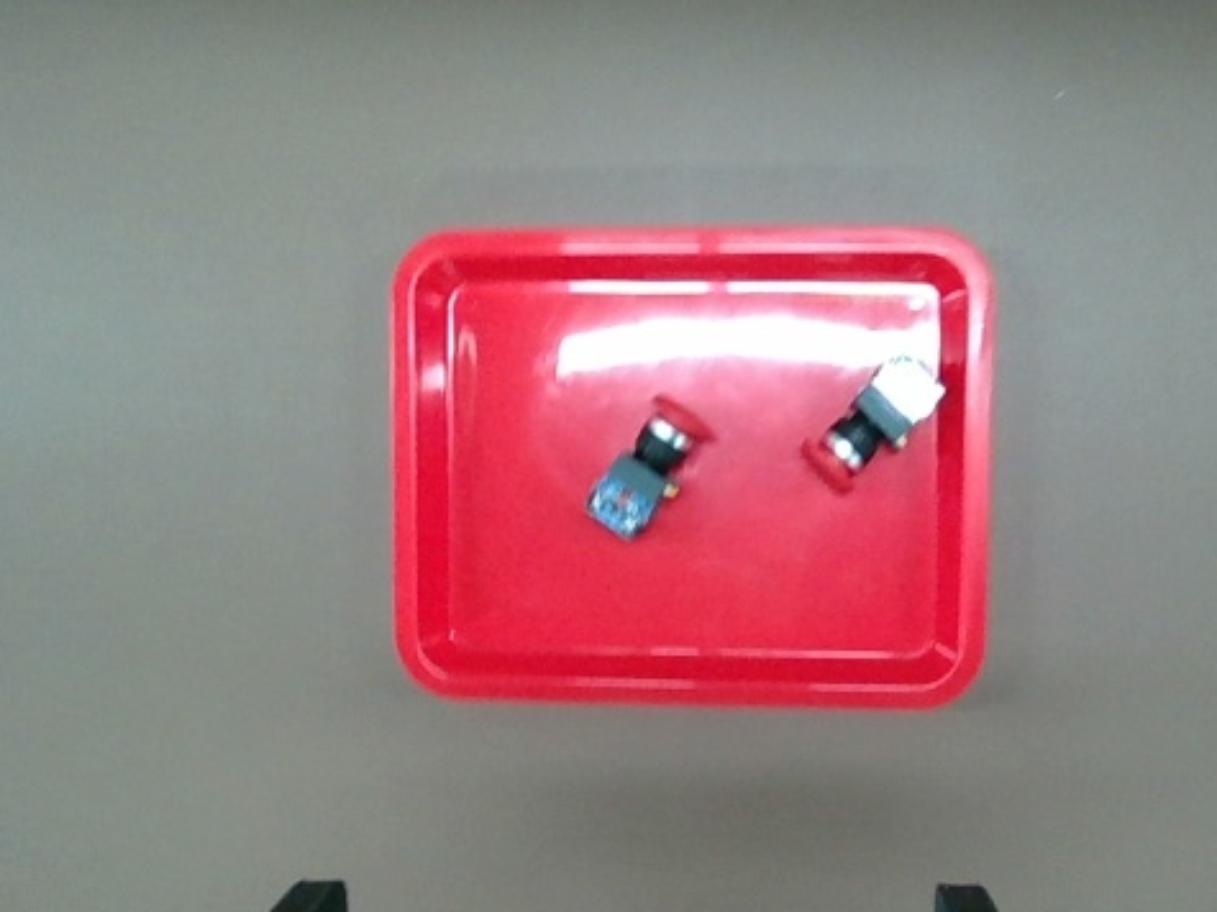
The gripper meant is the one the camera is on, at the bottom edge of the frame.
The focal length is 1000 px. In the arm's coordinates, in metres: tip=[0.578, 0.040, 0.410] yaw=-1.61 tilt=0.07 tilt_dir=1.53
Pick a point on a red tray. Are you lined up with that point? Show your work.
Red tray: at (769, 585)
Going straight down, the gripper lands at: (743, 573)
Gap right in the image ≈ 0.014 m
Gap up in the image ≈ -0.007 m
Image right, in the arm's axes = (cos(yaw), sin(yaw)) = (cos(-1.61), sin(-1.61)) = (-0.039, -0.999)
Image up, in the arm's axes = (-sin(yaw), cos(yaw)) = (0.999, -0.039)
Move = gap right × image right + gap up × image up = 0.014 × (-0.039, -0.999) + (-0.007) × (0.999, -0.039) = (-0.008, -0.014) m
Target = tip + move = (0.578, 0.040) + (-0.008, -0.014) = (0.570, 0.026) m
Distance to move = √((-0.008)² + (-0.014)²) = 0.016 m
Lined up (within 0.02 m)? 0.016 < 0.02, so yes
